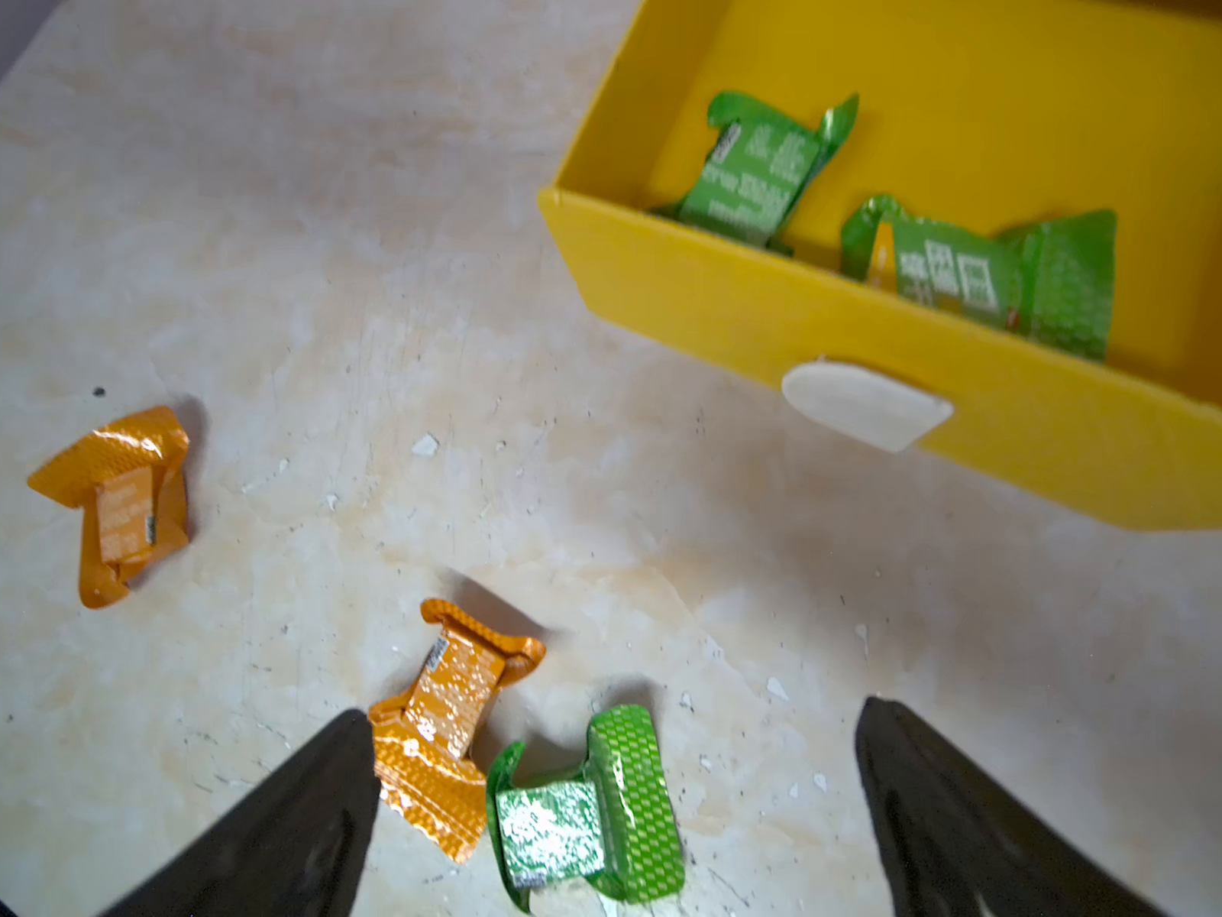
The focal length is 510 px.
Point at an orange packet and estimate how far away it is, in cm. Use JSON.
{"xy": [115, 475], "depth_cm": 26.3}
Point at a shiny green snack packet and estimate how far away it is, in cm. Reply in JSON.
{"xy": [767, 157], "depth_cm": 17.0}
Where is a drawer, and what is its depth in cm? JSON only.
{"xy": [1037, 109], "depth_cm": 17.6}
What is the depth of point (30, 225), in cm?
33.8
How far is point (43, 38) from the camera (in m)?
0.381
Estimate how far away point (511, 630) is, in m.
0.241
